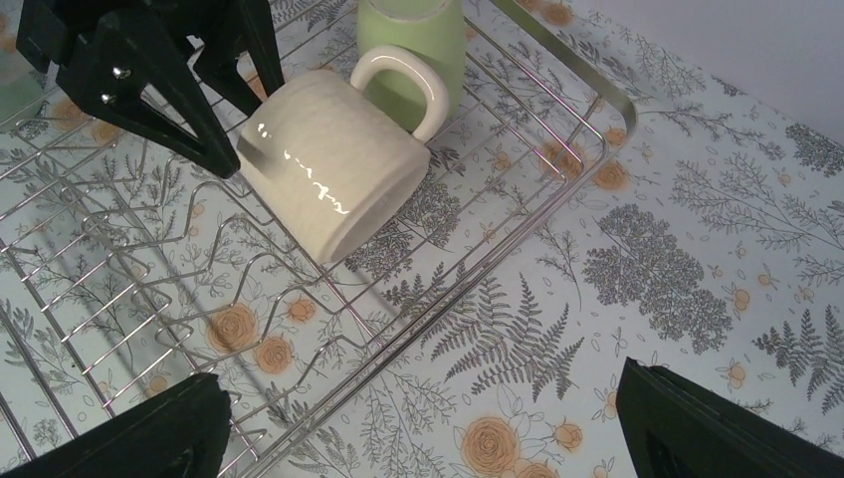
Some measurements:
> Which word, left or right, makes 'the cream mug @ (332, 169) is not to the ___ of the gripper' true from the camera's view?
Right.
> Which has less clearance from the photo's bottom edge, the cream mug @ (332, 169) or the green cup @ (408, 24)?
The cream mug.
